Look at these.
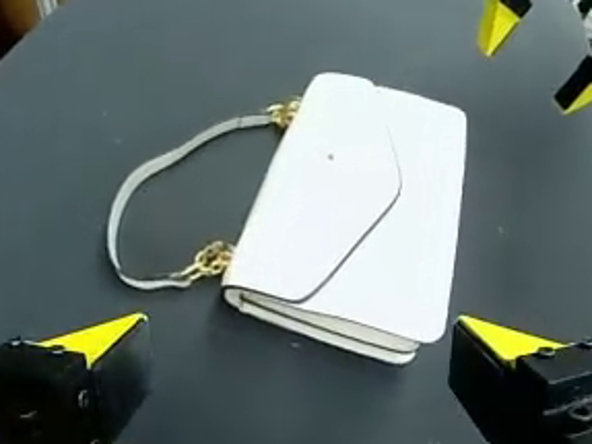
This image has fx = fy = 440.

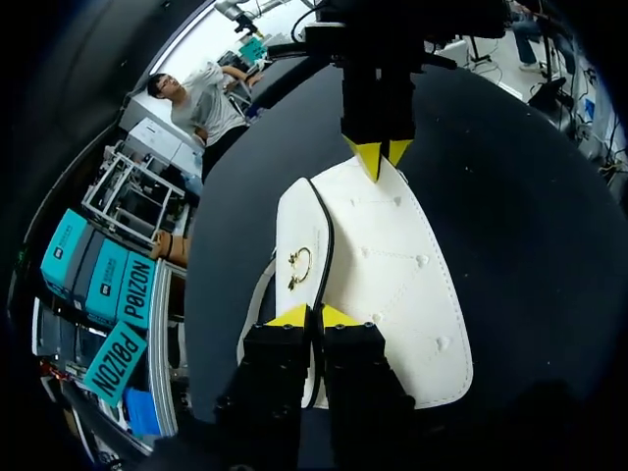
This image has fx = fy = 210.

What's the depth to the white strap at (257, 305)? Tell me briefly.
It's roughly 0.250 m from the lens.
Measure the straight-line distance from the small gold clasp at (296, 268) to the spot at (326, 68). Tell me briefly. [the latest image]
Looks like 0.640 m.
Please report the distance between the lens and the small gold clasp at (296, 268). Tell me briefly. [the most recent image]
0.171 m from the camera.
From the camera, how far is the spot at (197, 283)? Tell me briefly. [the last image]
Close to 0.386 m.
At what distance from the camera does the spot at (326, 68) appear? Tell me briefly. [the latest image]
That's 0.498 m.
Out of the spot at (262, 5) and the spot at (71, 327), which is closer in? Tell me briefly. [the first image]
Going with the spot at (71, 327).
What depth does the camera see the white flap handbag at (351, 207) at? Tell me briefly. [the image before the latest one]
Maybe 0.289 m.
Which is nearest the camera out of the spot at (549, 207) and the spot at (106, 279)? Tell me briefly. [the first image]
Closer: the spot at (106, 279)
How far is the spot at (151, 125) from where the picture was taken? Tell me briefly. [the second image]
It's roughly 2.890 m from the lens.
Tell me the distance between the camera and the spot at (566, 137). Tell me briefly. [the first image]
Approximately 0.433 m.
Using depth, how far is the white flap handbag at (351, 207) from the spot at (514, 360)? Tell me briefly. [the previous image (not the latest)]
The distance is about 0.209 m.
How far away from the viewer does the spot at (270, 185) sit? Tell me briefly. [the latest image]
Maybe 0.353 m.
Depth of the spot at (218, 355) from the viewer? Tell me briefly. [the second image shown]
0.261 m, roughly.
